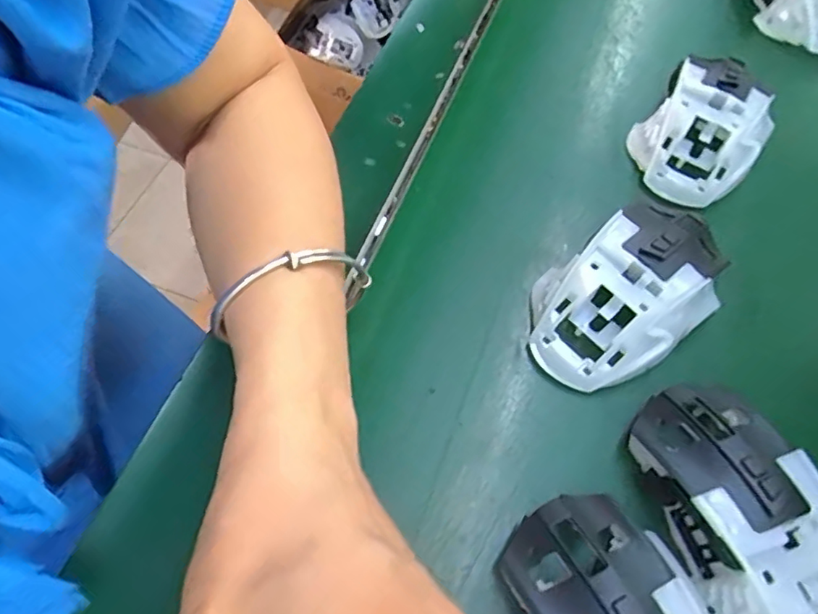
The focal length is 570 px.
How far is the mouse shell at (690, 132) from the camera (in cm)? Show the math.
Edge pixels: (747, 69), (653, 193)
True size ≈ 8.9 cm
Size in pixels = √((747 − 653)² + (193 − 69)²) = 156 px
Distance = focal length × true size ÷ size in pixels = 570 × 8.9 ÷ 156 = 32.5 cm
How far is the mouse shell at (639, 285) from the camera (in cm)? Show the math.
Edge pixels: (541, 369), (708, 227)
True size ≈ 10.5 cm
Size in pixels = √((708 − 541)² + (369 − 227)²) = 219 px
Distance = focal length × true size ÷ size in pixels = 570 × 10.5 ÷ 219 = 27.3 cm
